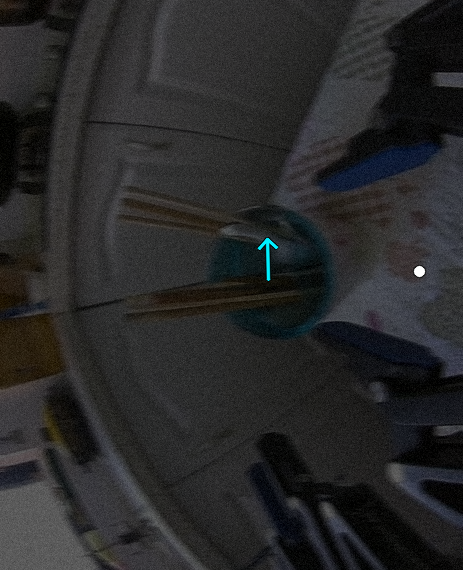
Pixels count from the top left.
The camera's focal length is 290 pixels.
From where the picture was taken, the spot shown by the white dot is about ten inches away.
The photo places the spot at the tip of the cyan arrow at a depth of eleven inches.
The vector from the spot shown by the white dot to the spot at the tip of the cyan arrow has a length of seven inches.
